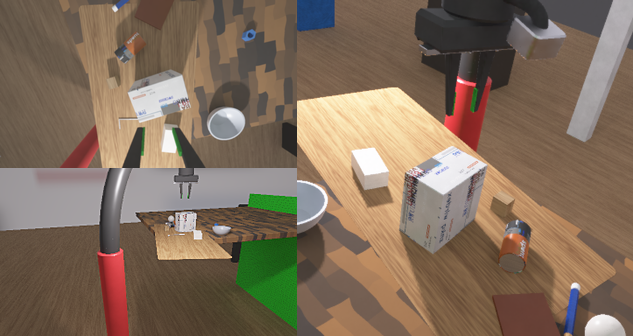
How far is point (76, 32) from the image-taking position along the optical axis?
0.24 meters

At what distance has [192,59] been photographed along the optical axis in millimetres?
252

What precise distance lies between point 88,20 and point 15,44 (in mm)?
1427

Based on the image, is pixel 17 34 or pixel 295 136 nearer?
pixel 17 34

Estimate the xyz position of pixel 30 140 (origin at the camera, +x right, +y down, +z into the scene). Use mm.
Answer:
(-1374, 665, 1284)

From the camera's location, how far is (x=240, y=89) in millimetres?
267

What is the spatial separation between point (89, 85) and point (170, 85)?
116.4cm

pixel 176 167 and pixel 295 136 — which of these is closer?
pixel 176 167

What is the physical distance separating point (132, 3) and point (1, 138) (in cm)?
213.5

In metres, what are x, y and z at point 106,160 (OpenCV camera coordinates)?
(-0.120, 0.217, 0.313)

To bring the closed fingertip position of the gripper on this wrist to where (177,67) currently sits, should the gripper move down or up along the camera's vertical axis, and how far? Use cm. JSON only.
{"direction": "up", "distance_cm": 8.2}

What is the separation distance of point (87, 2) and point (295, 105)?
54.4 centimetres

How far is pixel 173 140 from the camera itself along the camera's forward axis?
26.8 cm

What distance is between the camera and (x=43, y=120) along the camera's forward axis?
4.023ft

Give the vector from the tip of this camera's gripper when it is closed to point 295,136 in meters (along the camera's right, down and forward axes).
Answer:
(1.494, 0.497, 1.021)

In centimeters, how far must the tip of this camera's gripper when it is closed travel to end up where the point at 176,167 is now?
29.6

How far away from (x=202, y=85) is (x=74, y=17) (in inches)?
12.72

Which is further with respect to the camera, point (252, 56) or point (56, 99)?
point (56, 99)

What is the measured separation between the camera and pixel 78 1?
0.746ft

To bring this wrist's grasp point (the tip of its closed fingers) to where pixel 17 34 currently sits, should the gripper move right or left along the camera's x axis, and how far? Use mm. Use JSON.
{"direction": "left", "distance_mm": 1245}

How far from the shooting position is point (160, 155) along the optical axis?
309 mm

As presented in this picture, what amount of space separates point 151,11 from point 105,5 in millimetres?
96

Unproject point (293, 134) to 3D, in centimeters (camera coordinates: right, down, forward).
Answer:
(150.2, 52.8, 113.9)

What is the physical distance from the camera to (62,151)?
1.31 meters

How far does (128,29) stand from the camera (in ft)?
0.78

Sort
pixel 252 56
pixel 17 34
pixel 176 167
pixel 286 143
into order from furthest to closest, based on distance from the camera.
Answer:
pixel 286 143 → pixel 17 34 → pixel 176 167 → pixel 252 56

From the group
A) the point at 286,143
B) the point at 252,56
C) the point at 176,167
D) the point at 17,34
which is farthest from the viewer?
the point at 286,143
